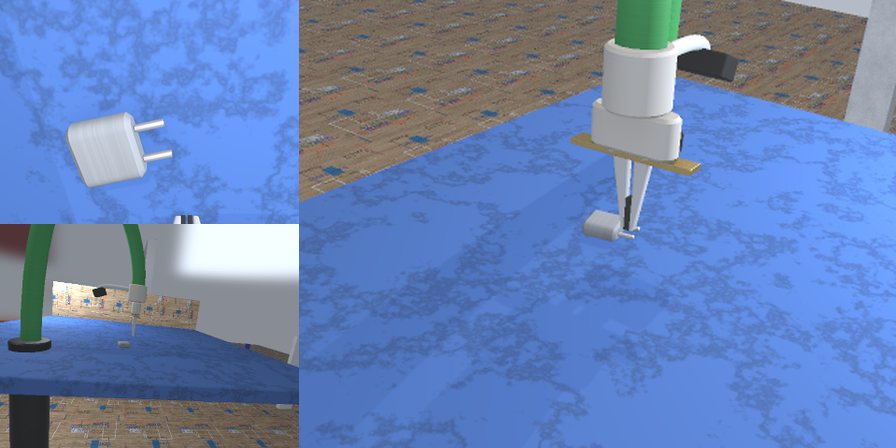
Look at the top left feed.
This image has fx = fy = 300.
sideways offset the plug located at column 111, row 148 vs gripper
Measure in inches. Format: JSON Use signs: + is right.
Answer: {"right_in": -1.5}
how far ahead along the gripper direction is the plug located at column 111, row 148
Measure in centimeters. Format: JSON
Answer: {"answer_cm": 1.4}
